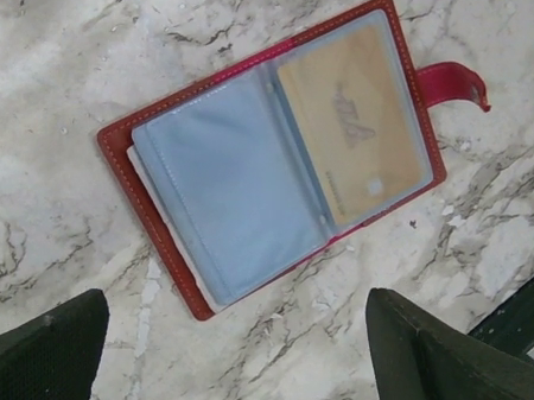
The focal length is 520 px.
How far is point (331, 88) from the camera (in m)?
0.245
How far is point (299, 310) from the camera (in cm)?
28.2
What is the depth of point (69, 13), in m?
0.208
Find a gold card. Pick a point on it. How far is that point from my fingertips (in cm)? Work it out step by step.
Where the fingertips would meet: at (235, 299), depth ≈ 14.9 cm
Gold card: at (342, 86), depth ≈ 24.7 cm
Forward = object depth - fingertip depth = 24.7 - 14.9 = 9.8 cm
Right of the fingertips ≈ 4.6 cm
Down from the fingertips ≈ -9.0 cm
Distance = √(forward² + right² + down²) = √(9.8² + 4.6² + (-9.0)²) = 14.1 cm
